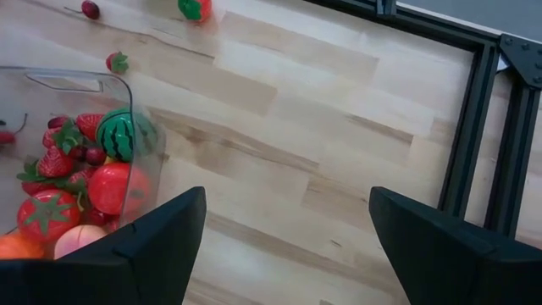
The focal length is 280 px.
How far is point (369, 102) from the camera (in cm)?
35.5
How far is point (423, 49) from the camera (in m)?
0.37
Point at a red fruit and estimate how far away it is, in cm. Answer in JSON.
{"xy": [55, 164], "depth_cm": 31.4}
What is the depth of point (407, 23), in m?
0.36
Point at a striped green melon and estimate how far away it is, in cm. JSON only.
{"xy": [123, 135], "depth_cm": 29.4}
